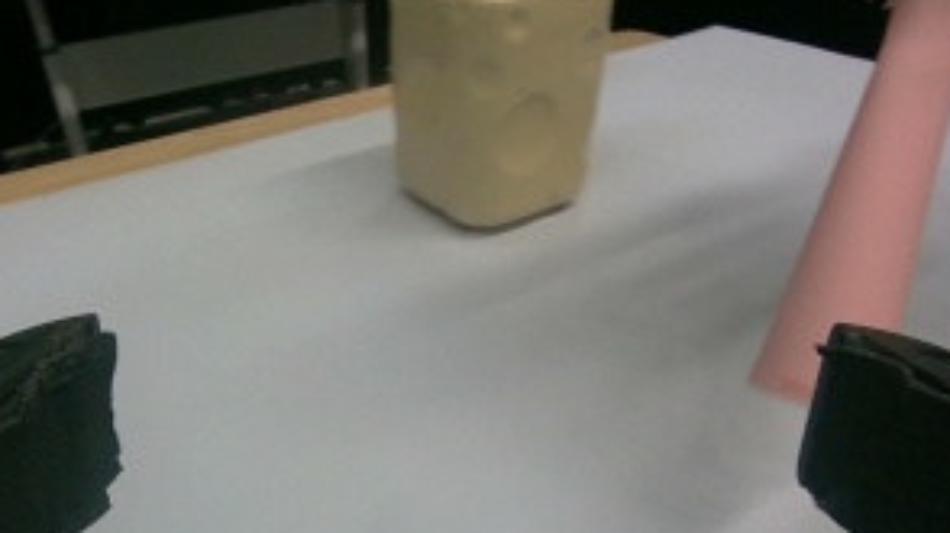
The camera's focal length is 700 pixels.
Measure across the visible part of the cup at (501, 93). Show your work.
Physical size ≈ 9.8 cm
Opposite edges: (392, 93), (596, 93)
Size in the image = 596 − 392 = 204 px
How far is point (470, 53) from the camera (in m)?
0.298
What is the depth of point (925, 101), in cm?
17.5
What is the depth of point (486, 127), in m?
0.314
